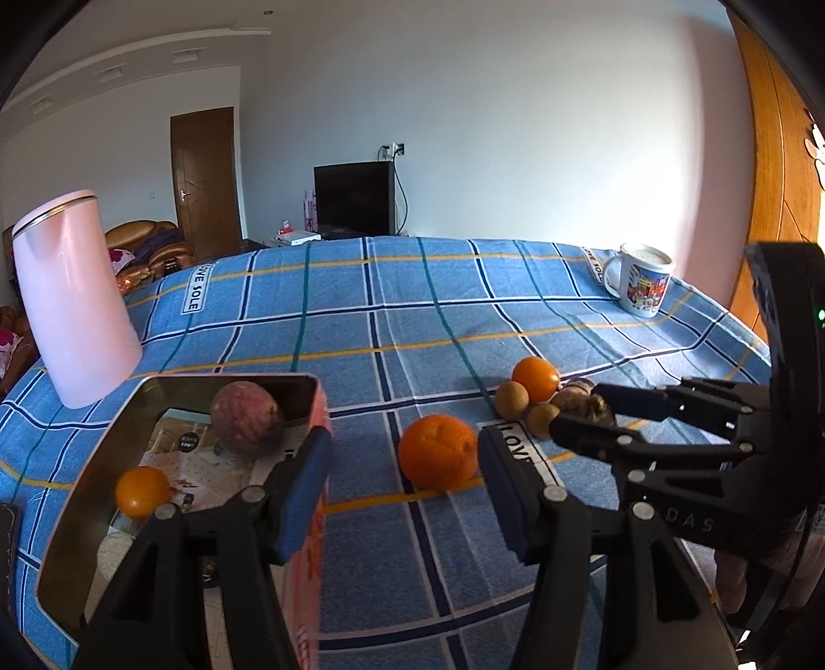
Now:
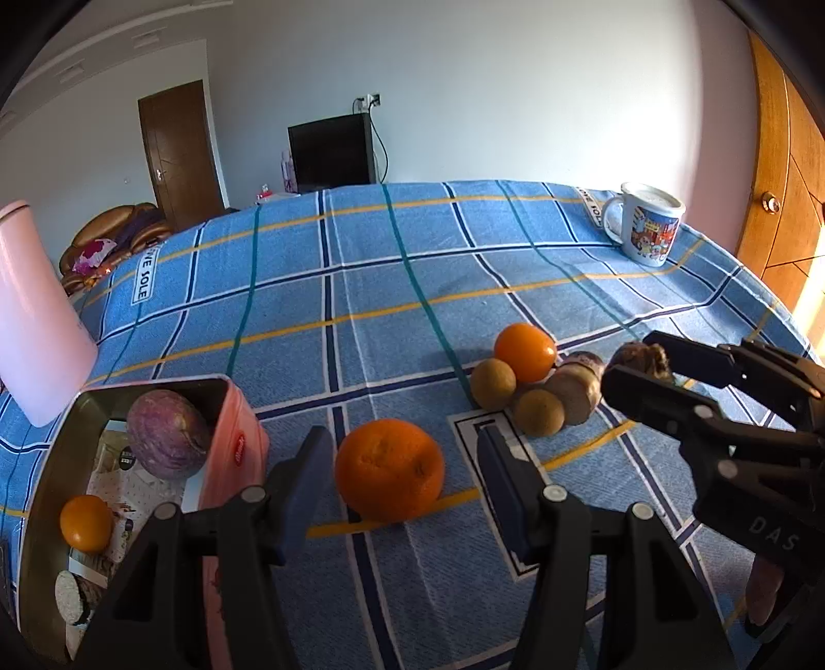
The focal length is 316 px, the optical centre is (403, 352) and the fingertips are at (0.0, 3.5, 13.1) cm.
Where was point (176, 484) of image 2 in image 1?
[244, 464]
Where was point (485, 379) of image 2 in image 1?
[505, 396]
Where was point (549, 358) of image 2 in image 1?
[554, 383]
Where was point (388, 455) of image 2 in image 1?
[444, 435]
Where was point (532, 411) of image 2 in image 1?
[541, 418]
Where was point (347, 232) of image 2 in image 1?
[388, 276]
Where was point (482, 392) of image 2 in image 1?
[503, 406]
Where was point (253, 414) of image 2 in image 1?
[328, 409]
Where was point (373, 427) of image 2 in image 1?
[431, 418]
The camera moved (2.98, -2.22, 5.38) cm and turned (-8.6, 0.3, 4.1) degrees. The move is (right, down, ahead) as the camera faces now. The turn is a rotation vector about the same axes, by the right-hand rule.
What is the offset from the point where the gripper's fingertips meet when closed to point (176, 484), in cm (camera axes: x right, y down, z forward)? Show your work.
Same point in image 1: (244, 464)
Lens distortion: too large to triangulate
Depth by eye ≈ 13.5 cm
Right of the camera ≈ -13.1 cm
Down from the camera ≈ 7.6 cm
Offset = (right, down, depth) - fingertips = (-13.1, 7.6, 13.5) - (0.0, 3.5, 13.1) = (-13.1, 4.1, 0.4) cm
Would the fingertips close on that exact spot? no
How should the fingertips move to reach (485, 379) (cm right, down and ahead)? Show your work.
Same point in image 1: (505, 396)
Lens distortion: small
With the camera's turn undone = (505, 396) rotated by (8.6, -0.3, -4.1) degrees = (504, 341)
Shift in y = 341 - 379 = -38 px
Pixels from centre = 341 - 352 = -11 px
Depth = (focal length · move down - pixels from centre · move ahead) / shift = (316 · (-2.22) - (-11) · 5.38) / (-38) = (-701.52 - (-59.18)) / (-38) = -642.34 / (-38) = 16.9 cm
Right of the camera = (x - centre x) · depth / focal length = (485 - 403) · 16.9 / 316 = 4.4 cm
Down from the camera = (y - centre y) · depth / focal length = (379 - 352) · 16.9 / 316 = 1.4 cm
Offset = (right, down, depth) - fingertips = (4.4, 1.4, 16.9) - (0.0, 3.5, 13.1) = (4.4, -2.1, 3.8) cm
Would the fingertips close on that exact spot? no
